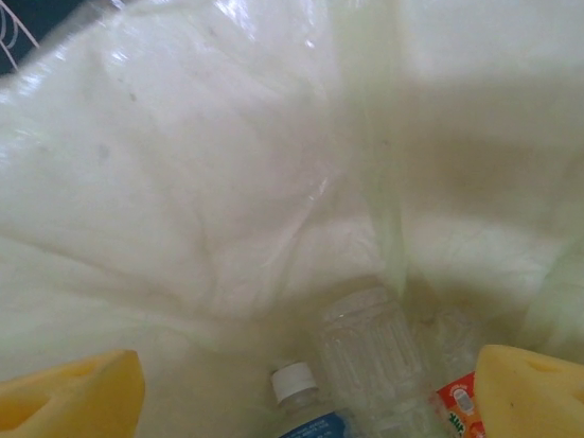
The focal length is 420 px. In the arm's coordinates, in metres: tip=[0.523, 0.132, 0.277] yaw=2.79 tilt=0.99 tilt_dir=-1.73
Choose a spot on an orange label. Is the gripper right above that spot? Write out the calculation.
Orange label: at (458, 397)
Spot straight below the gripper: (396, 412)
Offset right in the image ≈ 0.036 m
Offset up in the image ≈ 0.008 m
Image right, in the arm's axes = (cos(yaw), sin(yaw)) = (cos(2.79), sin(2.79)) = (-0.939, 0.344)
Image up, in the arm's axes = (-sin(yaw), cos(yaw)) = (-0.344, -0.939)
Move = offset right × image right + offset up × image up = 0.036 × (-0.939, 0.344) + 0.008 × (-0.344, -0.939) = (-0.037, 0.005) m
Target = tip + move = (0.523, 0.132) + (-0.037, 0.005) = (0.486, 0.137) m
Distance to move = √((-0.037)² + 0.005²) = 0.037 m
Lined up (within 0.02 m)? 0.037 ≥ 0.02, so no
